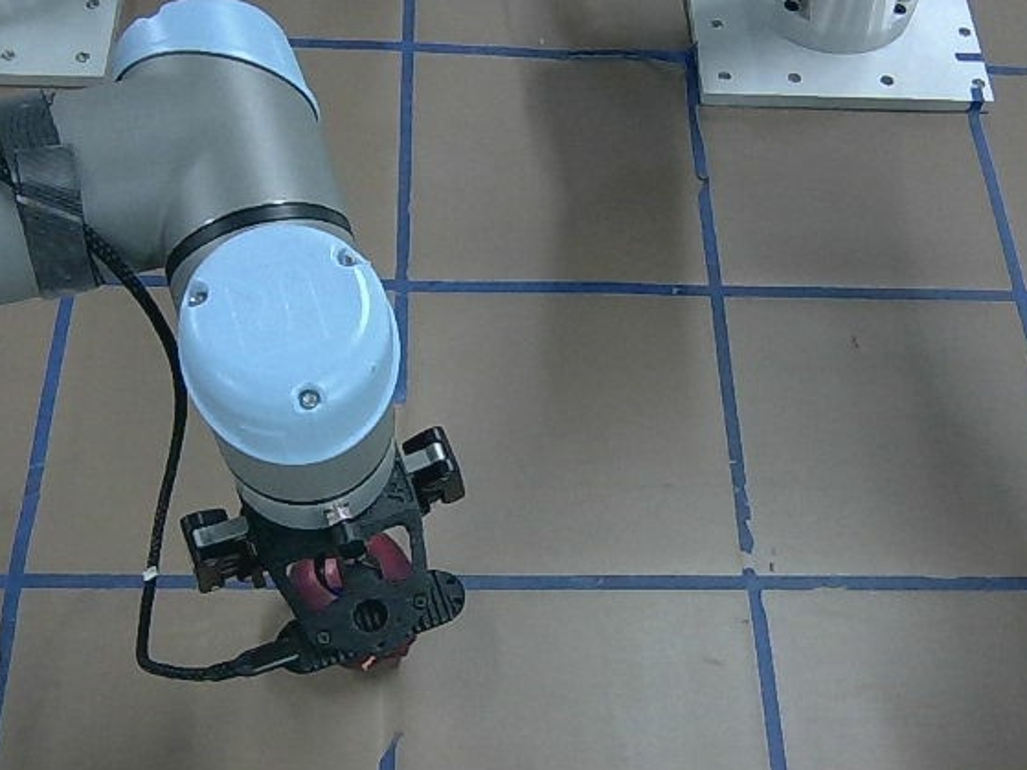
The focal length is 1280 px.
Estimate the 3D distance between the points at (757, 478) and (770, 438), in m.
0.035
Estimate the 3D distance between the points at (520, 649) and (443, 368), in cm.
22.0
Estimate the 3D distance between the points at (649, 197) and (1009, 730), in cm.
47.4
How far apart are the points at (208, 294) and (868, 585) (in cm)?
57.4
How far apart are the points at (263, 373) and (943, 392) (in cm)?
65.8
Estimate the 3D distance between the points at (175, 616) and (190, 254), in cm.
40.3
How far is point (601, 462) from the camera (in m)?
0.905
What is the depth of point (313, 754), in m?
0.794
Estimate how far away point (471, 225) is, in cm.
99.9
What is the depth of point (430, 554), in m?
0.864
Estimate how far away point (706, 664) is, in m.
0.834
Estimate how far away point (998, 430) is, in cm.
93.7
